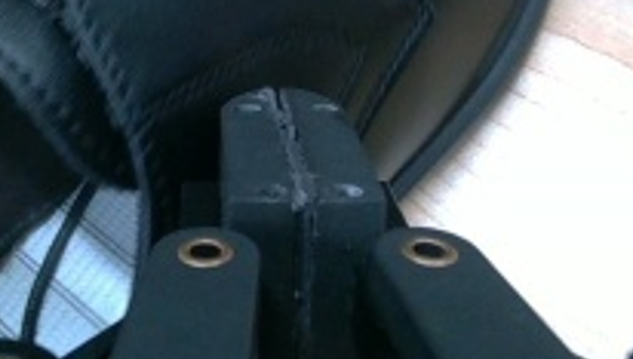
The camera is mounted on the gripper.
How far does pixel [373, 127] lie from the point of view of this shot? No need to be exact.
roughly 0.15 meters
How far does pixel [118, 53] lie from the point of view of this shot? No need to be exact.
roughly 0.09 meters
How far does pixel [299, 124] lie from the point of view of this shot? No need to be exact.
roughly 0.10 meters
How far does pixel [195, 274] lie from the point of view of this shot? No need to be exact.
roughly 0.07 meters
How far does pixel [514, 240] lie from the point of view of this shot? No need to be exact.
roughly 0.17 meters
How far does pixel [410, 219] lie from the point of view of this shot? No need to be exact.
roughly 0.18 meters
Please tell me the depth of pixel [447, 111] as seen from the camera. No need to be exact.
roughly 0.17 meters
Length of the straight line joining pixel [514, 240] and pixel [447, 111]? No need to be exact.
roughly 0.04 meters
